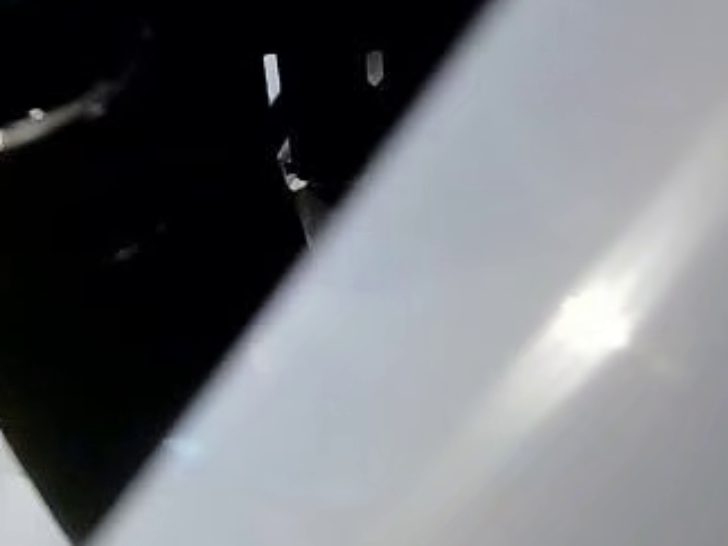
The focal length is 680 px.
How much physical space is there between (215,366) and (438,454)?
0.077ft

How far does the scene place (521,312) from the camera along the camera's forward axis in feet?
0.182

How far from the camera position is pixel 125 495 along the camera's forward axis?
0.069 m

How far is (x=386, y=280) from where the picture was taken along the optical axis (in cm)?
5.9

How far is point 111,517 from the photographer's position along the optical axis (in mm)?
72

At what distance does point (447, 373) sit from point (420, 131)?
22 millimetres

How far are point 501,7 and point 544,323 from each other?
28mm

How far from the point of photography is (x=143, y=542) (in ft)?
0.218

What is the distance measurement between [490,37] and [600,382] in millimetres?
31

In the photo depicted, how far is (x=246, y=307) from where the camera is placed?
0.065 metres

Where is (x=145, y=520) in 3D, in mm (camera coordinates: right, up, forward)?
(-21, -24, 66)

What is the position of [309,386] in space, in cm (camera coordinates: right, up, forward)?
(-0.5, -1.0, 6.1)

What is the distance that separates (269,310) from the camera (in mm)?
65

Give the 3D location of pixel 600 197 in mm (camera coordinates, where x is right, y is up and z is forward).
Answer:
(19, 6, 56)

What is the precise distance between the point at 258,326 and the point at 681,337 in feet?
0.120

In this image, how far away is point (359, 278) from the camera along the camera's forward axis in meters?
0.060

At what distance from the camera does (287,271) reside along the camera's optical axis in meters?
0.066
